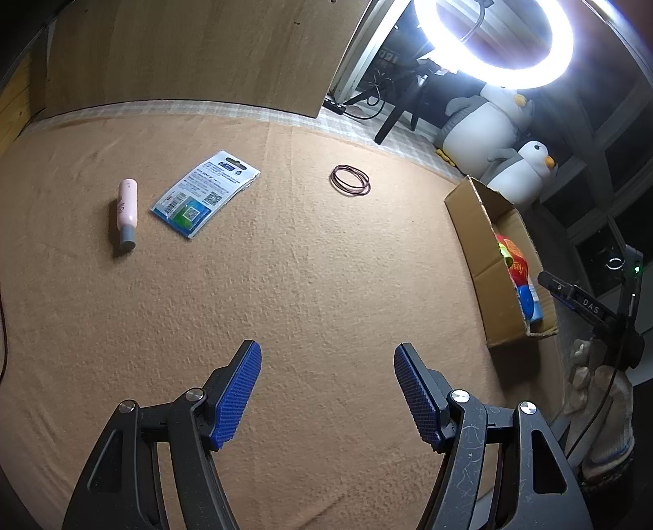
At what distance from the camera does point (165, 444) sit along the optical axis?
117mm

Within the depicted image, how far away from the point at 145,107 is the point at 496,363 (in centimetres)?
62.4

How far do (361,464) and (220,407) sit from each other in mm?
156

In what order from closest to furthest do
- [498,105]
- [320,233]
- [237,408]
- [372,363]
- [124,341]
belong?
[237,408], [124,341], [372,363], [320,233], [498,105]

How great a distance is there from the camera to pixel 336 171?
29.6cm

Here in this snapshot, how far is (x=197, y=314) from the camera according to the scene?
0.554 feet

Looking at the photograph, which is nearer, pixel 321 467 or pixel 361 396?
pixel 321 467

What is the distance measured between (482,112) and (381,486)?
0.63 meters

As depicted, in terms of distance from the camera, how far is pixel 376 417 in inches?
7.24

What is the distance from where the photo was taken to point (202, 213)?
198 millimetres

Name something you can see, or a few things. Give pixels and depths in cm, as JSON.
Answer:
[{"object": "cardboard box", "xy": [482, 261], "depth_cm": 29.5}, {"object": "blue-and-white printed packet", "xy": [206, 194], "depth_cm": 20.6}, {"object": "pink tube", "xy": [127, 214], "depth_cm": 15.7}, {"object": "tan mat", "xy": [286, 285], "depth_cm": 20.7}]

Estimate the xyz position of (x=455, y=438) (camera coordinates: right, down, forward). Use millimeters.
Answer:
(36, 46, 53)

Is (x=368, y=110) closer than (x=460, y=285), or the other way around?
(x=460, y=285)

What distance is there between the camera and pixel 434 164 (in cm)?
44.0

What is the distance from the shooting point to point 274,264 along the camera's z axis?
211 mm

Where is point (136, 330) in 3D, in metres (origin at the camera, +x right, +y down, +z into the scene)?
(-0.141, 0.040, 0.143)

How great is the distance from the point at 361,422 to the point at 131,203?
10.60 inches

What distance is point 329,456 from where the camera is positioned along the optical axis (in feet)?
0.51
